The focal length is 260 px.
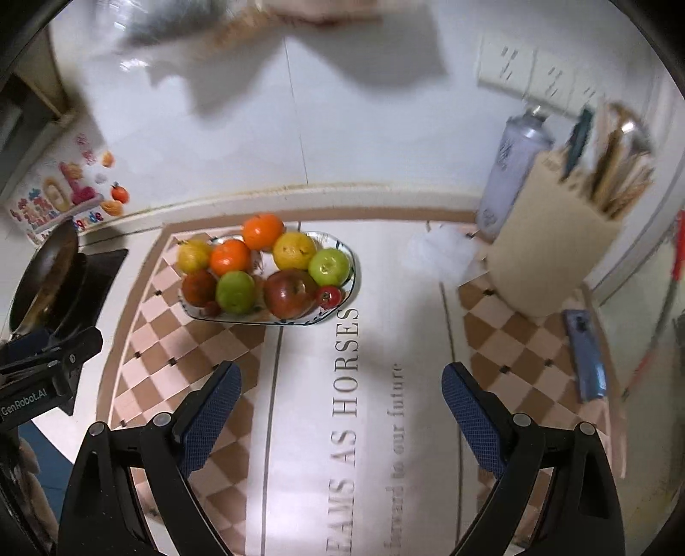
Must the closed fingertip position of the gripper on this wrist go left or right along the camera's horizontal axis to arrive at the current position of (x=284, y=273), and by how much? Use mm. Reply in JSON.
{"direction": "left", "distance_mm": 69}

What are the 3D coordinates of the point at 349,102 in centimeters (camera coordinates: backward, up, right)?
(-31.5, 27.6, 1.3)

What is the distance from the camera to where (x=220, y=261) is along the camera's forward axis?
1.175 feet

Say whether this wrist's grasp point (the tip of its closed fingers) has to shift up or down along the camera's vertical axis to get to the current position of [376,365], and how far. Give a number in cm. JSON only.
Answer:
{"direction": "down", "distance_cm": 5.6}

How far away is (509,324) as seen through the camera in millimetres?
331

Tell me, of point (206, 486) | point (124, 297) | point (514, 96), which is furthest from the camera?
point (124, 297)

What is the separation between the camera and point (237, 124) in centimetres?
33.9

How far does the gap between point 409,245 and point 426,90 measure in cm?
24.8

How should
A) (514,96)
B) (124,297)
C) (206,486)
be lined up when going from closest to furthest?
(206,486)
(514,96)
(124,297)

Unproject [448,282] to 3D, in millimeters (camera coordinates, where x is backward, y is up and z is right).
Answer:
(-378, 13, 162)

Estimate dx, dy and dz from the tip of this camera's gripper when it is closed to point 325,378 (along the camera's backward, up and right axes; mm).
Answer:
(-184, -71, -20)

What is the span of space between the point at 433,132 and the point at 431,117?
0.028 m

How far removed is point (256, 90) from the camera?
0.957ft

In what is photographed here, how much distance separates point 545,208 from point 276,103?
1.278ft

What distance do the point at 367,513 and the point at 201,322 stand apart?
0.349 m

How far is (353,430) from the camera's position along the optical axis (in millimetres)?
276

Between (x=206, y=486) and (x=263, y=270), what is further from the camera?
(x=263, y=270)

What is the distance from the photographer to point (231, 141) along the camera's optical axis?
365 mm

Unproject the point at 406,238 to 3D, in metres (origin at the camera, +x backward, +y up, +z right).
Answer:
(-0.429, 0.087, 0.111)

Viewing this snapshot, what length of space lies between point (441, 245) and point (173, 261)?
490mm

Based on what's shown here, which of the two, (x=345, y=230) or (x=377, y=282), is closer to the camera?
(x=377, y=282)

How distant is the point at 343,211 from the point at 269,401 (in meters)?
0.345

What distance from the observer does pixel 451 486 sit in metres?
0.225

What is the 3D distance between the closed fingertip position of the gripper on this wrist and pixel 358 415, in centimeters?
19.2

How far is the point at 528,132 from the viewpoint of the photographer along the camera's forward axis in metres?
0.249

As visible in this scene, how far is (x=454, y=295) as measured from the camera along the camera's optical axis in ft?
1.197

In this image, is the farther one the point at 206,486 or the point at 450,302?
the point at 450,302
